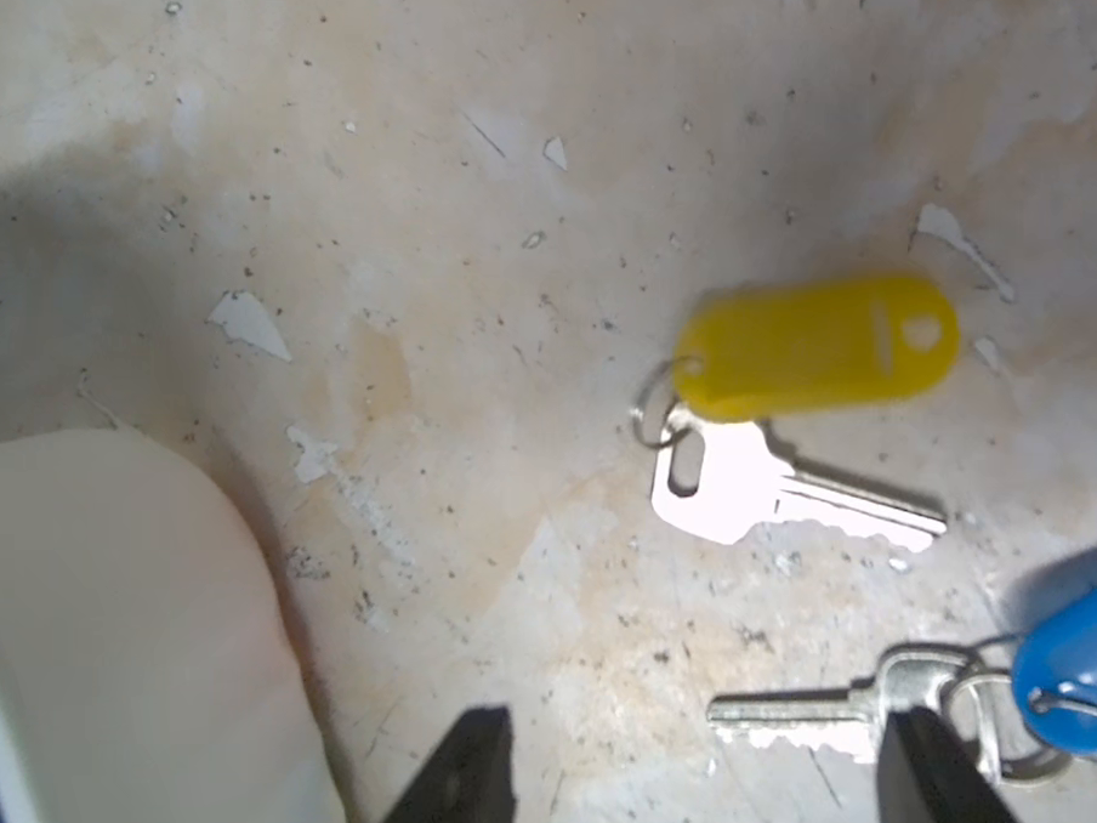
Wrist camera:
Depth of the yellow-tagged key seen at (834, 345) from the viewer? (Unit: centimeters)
approx. 13.9 centimeters
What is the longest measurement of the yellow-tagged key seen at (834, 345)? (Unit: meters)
approx. 0.049 meters
